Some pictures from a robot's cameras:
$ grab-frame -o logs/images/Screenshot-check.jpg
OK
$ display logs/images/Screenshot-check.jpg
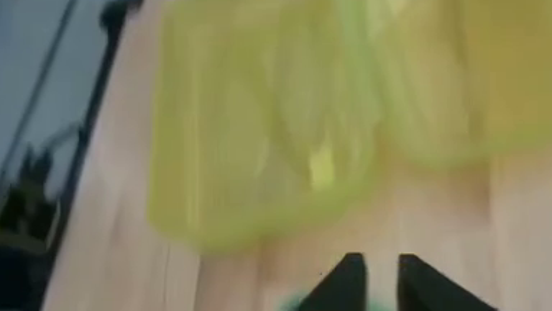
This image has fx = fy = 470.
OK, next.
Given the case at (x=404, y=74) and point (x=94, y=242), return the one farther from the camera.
I think point (x=94, y=242).
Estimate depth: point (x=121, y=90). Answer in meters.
I'd estimate 0.46 m.
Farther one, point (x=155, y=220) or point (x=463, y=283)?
Farther: point (x=155, y=220)
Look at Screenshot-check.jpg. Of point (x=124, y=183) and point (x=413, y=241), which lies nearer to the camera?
Point (x=413, y=241) is closest.
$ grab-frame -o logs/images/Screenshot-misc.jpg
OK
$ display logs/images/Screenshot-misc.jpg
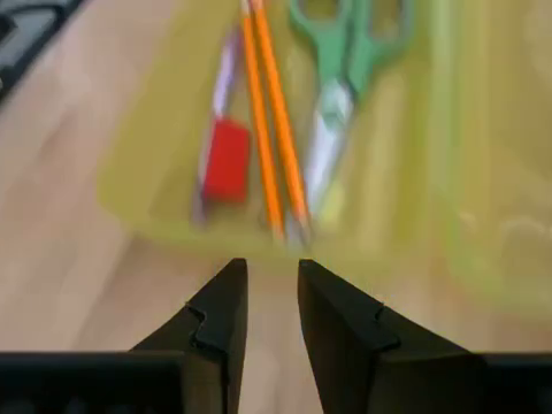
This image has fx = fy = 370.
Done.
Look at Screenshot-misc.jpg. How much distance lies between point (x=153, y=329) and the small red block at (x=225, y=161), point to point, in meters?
Estimated: 0.09 m.
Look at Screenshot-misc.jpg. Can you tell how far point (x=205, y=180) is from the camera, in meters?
Around 0.18 m.
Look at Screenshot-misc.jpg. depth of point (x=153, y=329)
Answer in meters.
About 0.16 m from the camera.
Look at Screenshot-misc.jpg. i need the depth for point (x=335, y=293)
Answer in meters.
About 0.08 m.
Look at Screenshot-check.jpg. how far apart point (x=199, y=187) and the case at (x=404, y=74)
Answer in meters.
I'd say 0.16 m.
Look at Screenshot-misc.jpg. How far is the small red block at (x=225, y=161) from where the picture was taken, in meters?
0.19 m from the camera.
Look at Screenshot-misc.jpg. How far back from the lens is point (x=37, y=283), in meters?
Point (x=37, y=283) sits about 0.18 m away.
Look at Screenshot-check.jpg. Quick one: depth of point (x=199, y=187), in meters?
I'd say 0.34 m.
